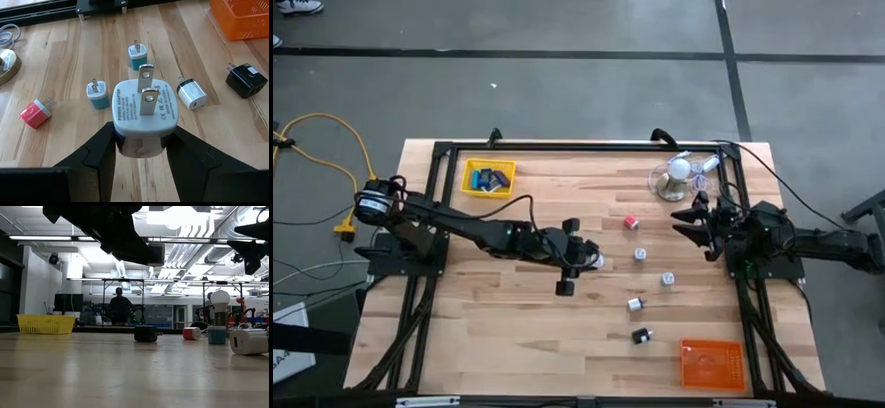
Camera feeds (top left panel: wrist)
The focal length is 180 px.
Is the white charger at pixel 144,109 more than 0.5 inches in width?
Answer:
Yep.
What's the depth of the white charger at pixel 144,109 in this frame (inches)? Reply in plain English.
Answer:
The white charger at pixel 144,109 has a depth from the camera of 3.0 inches.
